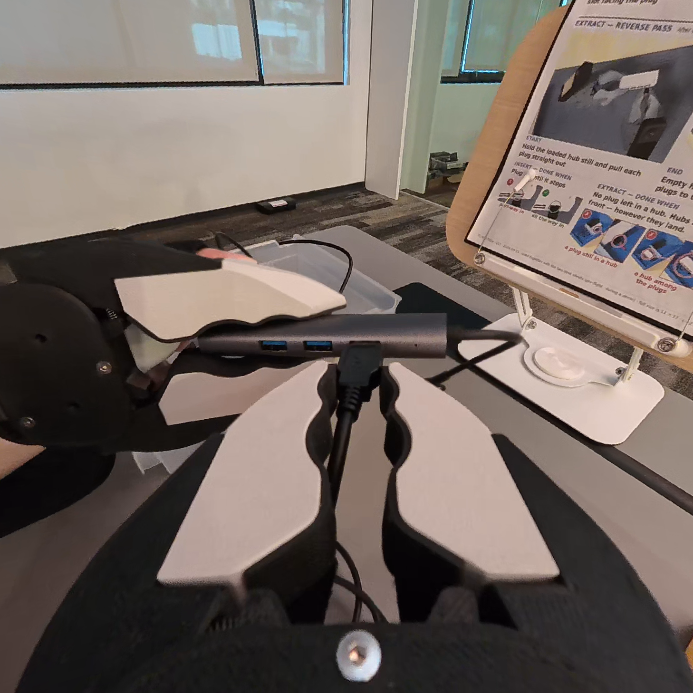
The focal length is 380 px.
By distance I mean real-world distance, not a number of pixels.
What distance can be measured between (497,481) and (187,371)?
0.461ft

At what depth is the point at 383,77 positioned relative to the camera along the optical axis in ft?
10.284

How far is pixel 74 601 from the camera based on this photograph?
0.058 meters

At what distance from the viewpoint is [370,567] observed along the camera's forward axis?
287 millimetres

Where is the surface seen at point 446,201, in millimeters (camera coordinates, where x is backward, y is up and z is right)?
(-3471, 1225, 897)

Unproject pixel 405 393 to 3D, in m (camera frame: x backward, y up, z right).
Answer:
(-0.109, -0.014, 0.018)

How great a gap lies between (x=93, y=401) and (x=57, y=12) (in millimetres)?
2845

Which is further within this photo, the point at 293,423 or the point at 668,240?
the point at 668,240

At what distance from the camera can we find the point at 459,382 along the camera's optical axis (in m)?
0.467

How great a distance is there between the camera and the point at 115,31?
2.294 meters

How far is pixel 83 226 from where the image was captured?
98.18 inches

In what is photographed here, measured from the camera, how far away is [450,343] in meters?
0.530

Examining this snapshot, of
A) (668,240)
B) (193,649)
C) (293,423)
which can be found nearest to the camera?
(193,649)

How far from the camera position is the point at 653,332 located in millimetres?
308

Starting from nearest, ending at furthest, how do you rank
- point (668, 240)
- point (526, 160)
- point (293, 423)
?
point (293, 423) → point (668, 240) → point (526, 160)

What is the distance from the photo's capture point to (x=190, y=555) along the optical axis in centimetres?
6.4

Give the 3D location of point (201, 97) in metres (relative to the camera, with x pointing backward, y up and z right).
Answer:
(-2.605, 1.499, -0.870)

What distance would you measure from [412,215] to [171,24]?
1840 millimetres

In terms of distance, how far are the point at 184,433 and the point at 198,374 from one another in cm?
3.2

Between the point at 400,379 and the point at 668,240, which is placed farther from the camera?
the point at 668,240

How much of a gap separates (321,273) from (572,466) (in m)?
0.379

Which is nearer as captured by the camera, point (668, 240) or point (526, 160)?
point (668, 240)
